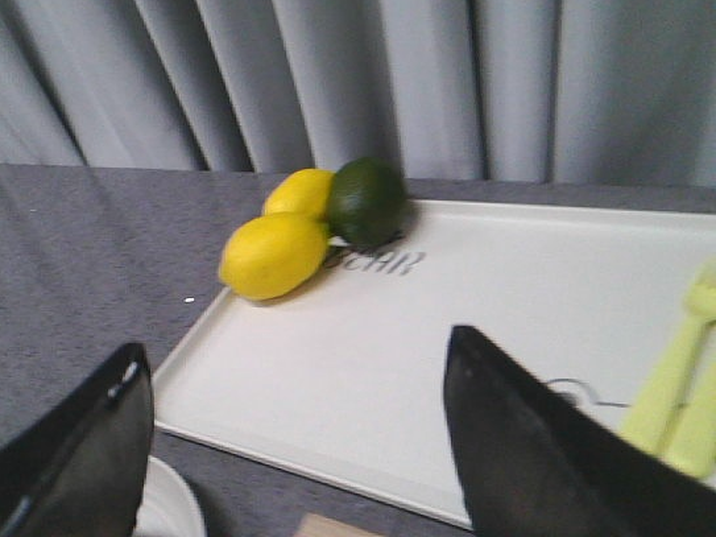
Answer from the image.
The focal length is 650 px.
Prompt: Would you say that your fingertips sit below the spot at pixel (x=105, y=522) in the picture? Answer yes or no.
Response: no

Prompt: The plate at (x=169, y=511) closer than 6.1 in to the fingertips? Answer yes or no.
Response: no

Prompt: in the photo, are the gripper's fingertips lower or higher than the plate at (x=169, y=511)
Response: higher

